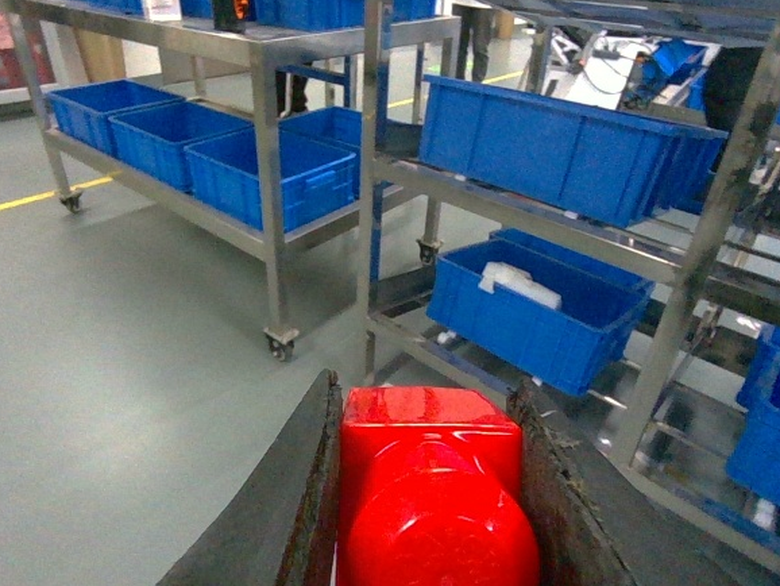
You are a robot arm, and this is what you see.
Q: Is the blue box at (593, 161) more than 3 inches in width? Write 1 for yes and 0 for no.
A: 1
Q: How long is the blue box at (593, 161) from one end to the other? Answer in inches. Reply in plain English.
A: It measures roughly 19.5 inches.
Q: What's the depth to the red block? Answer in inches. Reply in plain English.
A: Maybe 3.3 inches.
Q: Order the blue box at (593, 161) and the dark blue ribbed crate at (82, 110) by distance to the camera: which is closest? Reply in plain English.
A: It looks like the blue box is nearer.
